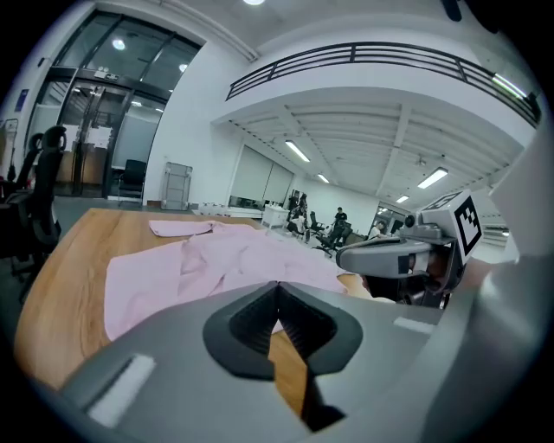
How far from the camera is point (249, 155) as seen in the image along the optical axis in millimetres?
4231

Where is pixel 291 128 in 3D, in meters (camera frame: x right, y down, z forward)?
(0.339, -1.866, 2.360)

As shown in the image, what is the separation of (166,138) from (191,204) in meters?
1.81

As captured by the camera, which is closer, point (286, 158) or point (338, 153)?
point (338, 153)

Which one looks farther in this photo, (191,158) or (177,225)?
(191,158)

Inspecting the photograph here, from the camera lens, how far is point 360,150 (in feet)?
8.17

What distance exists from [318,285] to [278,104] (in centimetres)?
236.5

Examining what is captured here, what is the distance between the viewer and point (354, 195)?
5203mm

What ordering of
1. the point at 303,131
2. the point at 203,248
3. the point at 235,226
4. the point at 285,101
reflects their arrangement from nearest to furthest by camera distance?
the point at 203,248 < the point at 235,226 < the point at 285,101 < the point at 303,131

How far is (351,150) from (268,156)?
301.5 centimetres

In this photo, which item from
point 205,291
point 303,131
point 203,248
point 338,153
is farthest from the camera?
point 338,153

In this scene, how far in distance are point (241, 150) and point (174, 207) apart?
8.349ft

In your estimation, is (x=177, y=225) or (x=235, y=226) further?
(x=235, y=226)

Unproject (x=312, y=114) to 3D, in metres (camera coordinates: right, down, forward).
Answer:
(0.677, -1.902, 1.952)

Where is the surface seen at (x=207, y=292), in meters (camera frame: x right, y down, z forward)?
(-0.147, 0.161, 0.244)

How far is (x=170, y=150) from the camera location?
93.36 inches

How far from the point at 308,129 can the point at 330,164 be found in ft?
7.00

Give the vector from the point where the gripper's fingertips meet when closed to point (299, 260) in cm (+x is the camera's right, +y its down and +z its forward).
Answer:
(9.9, 12.1, 42.7)

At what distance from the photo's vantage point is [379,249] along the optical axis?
111mm

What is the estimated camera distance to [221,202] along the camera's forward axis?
3.93 meters

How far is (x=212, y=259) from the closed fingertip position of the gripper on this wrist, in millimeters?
319

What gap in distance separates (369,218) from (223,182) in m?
5.85

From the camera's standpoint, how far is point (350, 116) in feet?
5.25

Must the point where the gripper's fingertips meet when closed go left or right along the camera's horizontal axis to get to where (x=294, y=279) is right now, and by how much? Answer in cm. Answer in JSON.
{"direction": "right", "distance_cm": 5.2}

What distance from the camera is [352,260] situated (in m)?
0.12

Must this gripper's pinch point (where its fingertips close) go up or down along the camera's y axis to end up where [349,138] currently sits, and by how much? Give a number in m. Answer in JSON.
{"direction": "up", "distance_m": 1.713}

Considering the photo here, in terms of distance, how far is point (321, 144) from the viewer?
9.888ft
